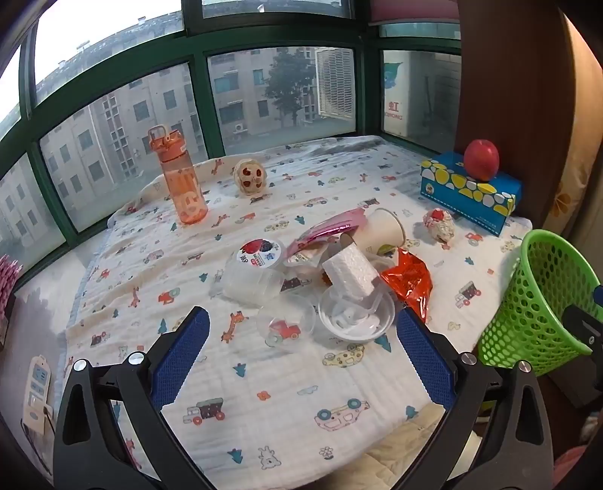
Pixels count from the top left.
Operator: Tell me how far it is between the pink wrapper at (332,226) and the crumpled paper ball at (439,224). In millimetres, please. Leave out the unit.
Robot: 196
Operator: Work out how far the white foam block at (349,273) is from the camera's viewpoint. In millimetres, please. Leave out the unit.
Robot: 263
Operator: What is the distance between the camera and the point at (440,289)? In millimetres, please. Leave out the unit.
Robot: 292
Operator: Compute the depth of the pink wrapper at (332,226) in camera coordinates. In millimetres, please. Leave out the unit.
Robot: 326
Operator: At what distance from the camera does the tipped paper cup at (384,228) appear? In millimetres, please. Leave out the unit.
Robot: 334
